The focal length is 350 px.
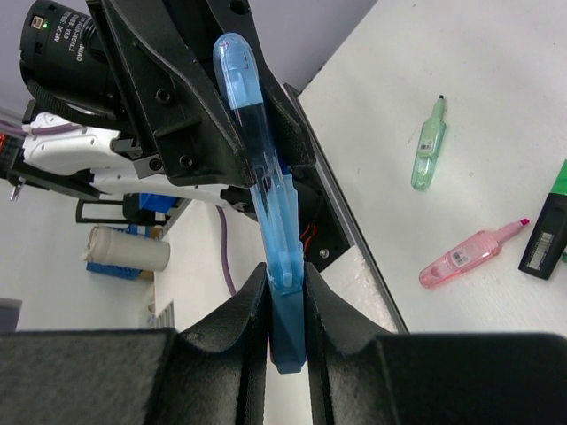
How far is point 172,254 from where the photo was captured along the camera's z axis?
2.937ft

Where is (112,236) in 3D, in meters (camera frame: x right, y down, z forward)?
(-0.417, 0.044, 0.810)

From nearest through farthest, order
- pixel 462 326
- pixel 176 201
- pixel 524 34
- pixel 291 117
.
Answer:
pixel 291 117
pixel 462 326
pixel 524 34
pixel 176 201

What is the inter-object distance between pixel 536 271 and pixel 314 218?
11.08 inches

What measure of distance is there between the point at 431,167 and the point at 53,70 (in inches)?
14.34

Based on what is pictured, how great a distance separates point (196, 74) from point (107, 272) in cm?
266.0

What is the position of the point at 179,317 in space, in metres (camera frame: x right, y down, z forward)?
(-0.250, 0.224, 0.781)

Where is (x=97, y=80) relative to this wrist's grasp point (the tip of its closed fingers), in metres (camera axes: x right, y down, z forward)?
(-0.113, -0.100, 0.055)

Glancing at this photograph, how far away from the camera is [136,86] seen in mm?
147

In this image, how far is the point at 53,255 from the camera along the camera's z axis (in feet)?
7.413

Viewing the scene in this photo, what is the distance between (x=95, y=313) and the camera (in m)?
2.258

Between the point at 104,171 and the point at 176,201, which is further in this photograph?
the point at 176,201

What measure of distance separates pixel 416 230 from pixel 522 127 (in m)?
0.147

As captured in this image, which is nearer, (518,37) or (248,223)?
(518,37)

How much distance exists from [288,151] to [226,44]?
36 millimetres

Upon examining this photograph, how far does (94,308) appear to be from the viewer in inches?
89.36

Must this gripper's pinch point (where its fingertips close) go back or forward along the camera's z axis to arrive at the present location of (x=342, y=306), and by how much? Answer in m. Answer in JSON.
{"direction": "back", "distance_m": 0.056}

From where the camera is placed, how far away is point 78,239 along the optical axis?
7.982ft

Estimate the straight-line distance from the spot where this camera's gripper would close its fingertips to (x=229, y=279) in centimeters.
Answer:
53.4

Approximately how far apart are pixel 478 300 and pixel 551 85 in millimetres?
219

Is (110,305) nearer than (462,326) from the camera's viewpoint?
No

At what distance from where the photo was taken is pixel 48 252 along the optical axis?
7.375 ft

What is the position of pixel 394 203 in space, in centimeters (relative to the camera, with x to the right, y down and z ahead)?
(13.0, -1.8, 43.4)

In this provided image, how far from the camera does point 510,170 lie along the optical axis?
1.119ft

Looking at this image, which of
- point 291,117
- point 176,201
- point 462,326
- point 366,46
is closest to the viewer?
point 291,117

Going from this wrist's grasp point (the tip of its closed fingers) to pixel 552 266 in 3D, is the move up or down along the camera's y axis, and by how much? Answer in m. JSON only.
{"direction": "down", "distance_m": 0.023}

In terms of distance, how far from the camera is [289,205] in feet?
0.364
